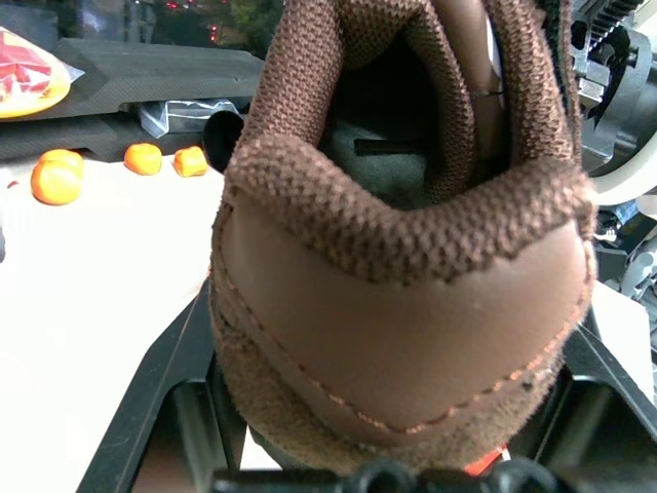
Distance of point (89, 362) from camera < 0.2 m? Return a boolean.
False
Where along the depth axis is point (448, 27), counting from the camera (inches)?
2.2 in.
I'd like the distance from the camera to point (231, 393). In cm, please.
6.3 cm.
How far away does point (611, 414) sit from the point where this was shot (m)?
0.062 m.
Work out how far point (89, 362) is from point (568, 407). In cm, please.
31.4 cm.
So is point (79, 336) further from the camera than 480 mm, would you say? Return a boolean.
False
